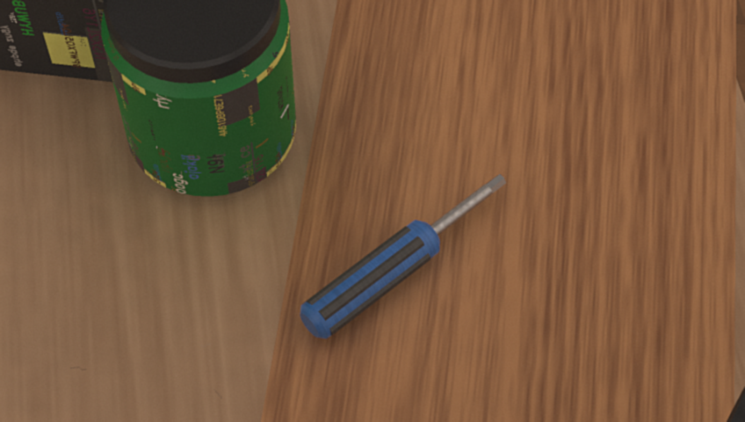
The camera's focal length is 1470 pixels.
what is distance of point (371,297) to the camera
Roughly is fine.
=> 28in
Depth of the screwdriver at (383,268) from the viewer? Roughly is fine.
=> 28in
distance from camera to point (352,125)? Roughly is fine.
=> 31in
Find the depth of point (673,68). Roughly is fine.
=> 32in
In this picture, how far from the camera is point (270,173)? Roughly is fine.
=> 30in
Please estimate how far point (352,125) lies from the screwdriver at (383,268). Roughly is fine.
=> 4in
camera to point (406,259) distance pls
Roughly is fine.
=> 28in
